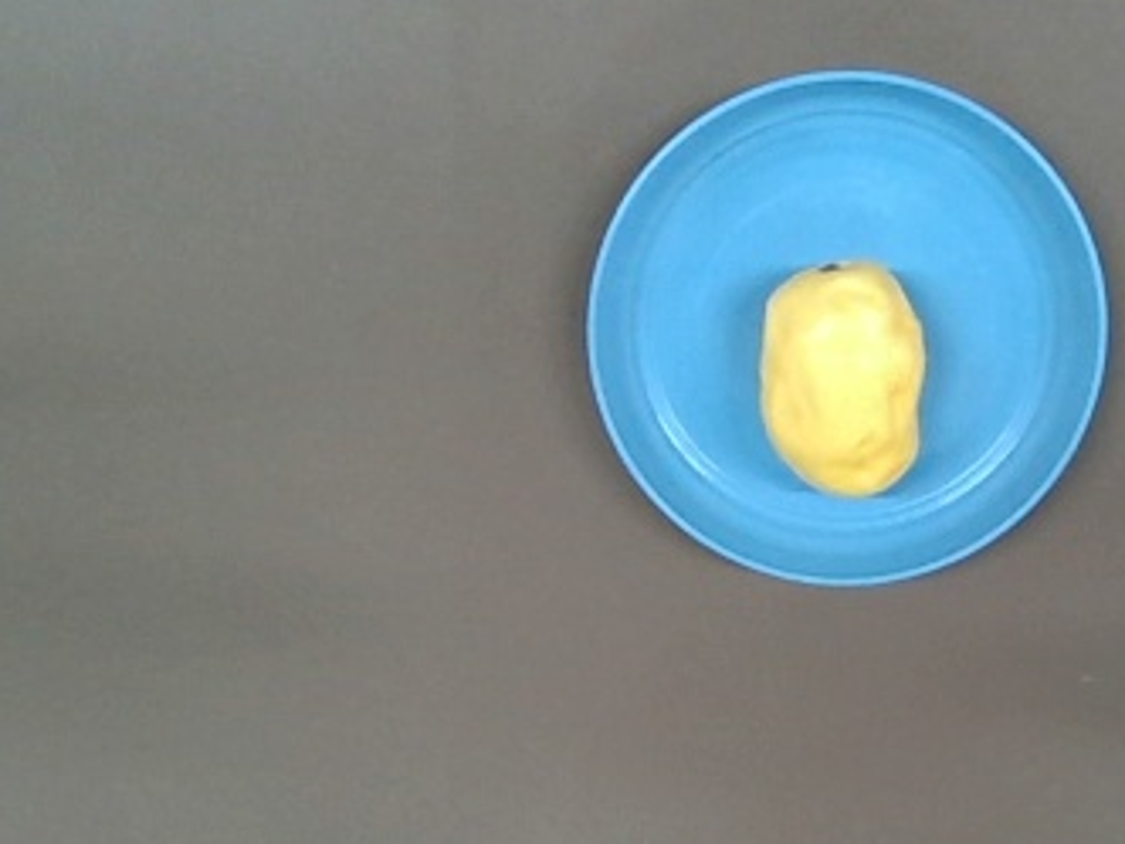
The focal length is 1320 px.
width check, the plate seen at x=838, y=164 vs 14 centimeters: is it wider
Write 1 for yes and 0 for no.
=> 1
Range to the plate seen at x=838, y=164? Answer in cm. A rough figure will do.
=> 50 centimeters.
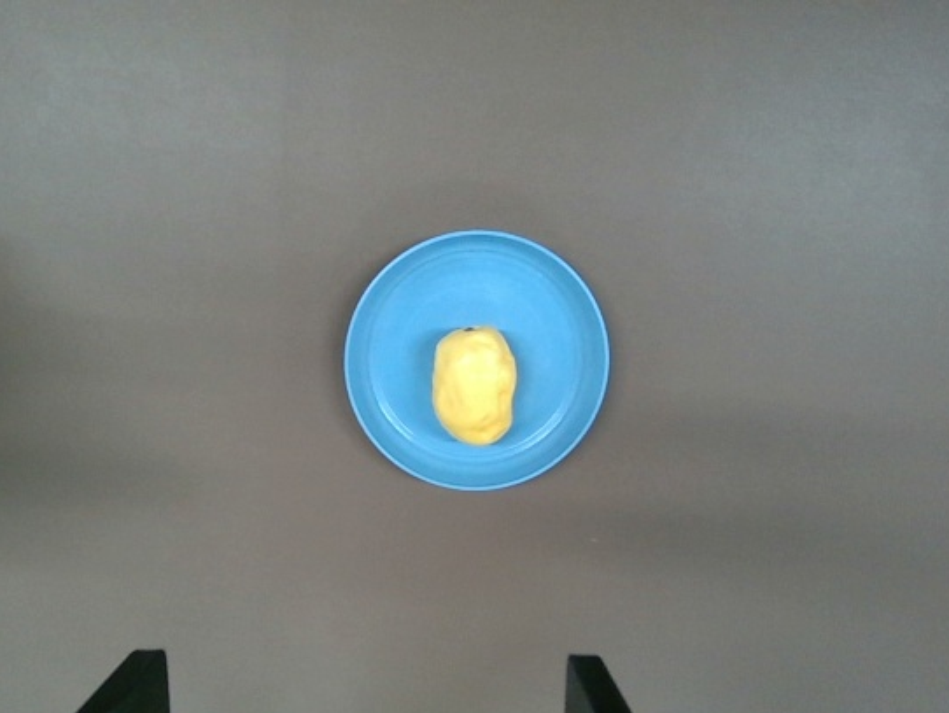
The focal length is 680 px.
Range to the plate seen at x=466, y=279? Answer in cm. A rough figure will do.
=> 51 centimeters.
